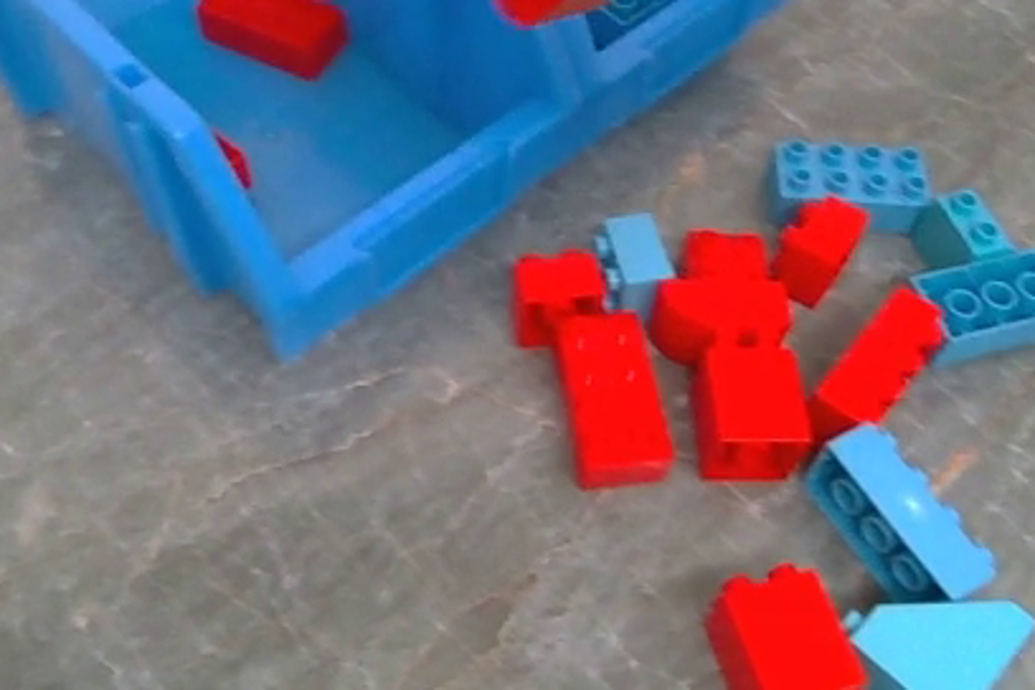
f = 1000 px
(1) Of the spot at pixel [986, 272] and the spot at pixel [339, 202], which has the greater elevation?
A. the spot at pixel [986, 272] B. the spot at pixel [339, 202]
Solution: A
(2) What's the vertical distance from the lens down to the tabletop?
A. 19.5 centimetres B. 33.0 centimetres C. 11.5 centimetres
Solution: B
